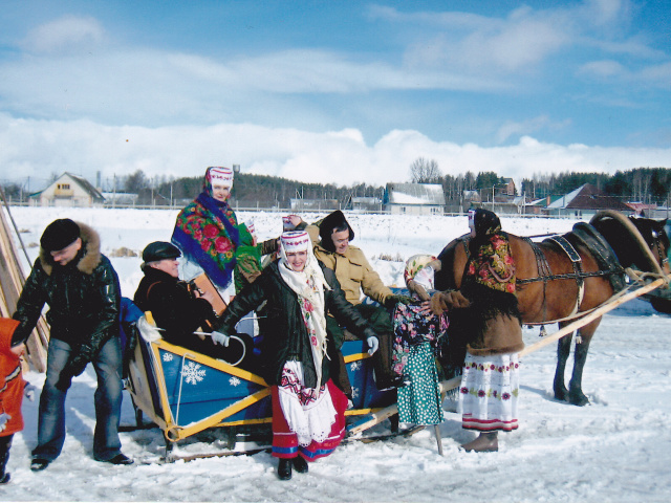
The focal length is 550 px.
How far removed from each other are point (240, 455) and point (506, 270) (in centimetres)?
245

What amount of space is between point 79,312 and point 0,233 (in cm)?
294

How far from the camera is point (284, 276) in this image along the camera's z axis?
3.85 meters

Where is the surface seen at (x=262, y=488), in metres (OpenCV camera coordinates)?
(-0.48, 1.57, 3.61)

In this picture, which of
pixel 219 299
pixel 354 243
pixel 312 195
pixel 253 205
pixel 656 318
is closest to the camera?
pixel 219 299

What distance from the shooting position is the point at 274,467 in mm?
3926

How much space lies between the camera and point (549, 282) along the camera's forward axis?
17.2 feet

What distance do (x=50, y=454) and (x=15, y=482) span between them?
0.97 ft

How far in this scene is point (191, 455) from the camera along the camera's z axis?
13.1 feet

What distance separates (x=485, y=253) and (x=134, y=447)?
123 inches

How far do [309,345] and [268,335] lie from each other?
0.99ft

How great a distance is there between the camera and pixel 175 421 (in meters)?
3.87

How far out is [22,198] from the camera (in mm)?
44438

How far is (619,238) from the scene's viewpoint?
19.4 ft

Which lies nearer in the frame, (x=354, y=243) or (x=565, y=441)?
(x=565, y=441)

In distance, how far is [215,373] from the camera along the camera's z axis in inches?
155

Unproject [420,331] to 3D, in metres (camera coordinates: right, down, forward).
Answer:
(0.68, 0.63, 4.33)

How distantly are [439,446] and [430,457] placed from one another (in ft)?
0.35

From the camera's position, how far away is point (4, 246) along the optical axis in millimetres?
6051

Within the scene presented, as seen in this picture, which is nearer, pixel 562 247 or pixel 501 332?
pixel 501 332

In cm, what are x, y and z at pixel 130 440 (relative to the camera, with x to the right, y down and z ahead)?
(-166, 153, 442)

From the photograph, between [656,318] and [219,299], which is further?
[656,318]

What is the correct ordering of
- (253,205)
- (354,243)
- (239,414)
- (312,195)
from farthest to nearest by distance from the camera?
(312,195)
(253,205)
(354,243)
(239,414)
